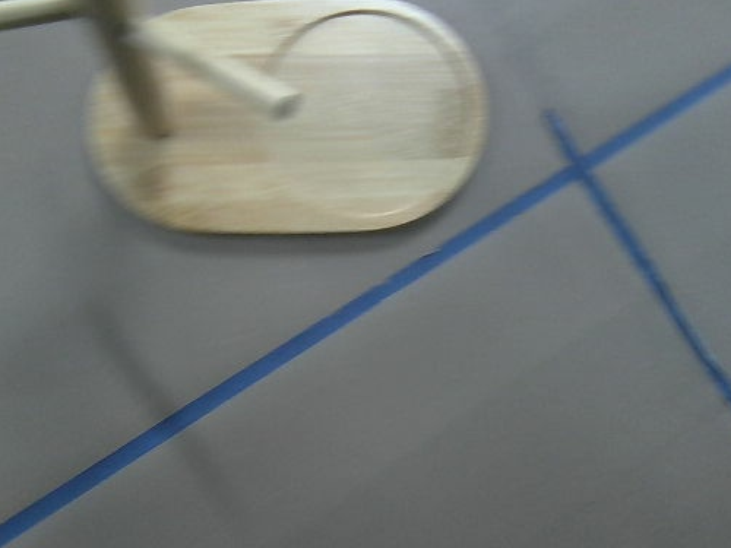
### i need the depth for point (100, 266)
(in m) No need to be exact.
0.36 m.

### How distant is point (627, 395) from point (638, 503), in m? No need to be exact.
About 0.06 m.

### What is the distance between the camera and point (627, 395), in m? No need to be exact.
Point (627, 395) sits about 0.39 m away.

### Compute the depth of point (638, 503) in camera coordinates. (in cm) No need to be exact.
It's about 37 cm away.

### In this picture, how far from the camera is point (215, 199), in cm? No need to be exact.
That's 37 cm.

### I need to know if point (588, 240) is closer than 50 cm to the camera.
Yep.

